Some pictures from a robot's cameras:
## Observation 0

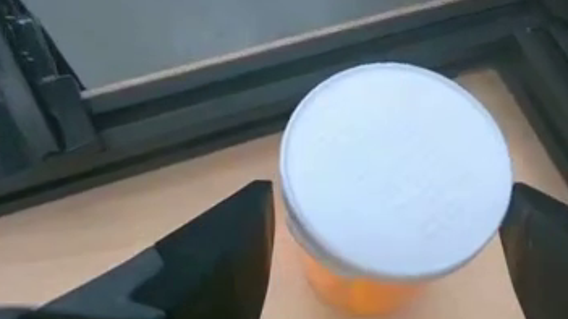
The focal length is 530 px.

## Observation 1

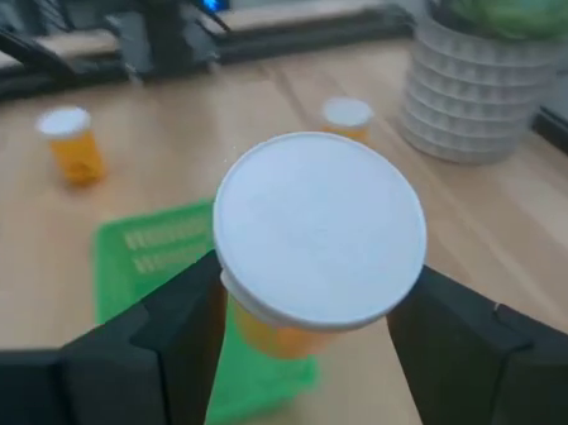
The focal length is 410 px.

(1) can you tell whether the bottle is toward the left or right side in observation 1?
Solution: left
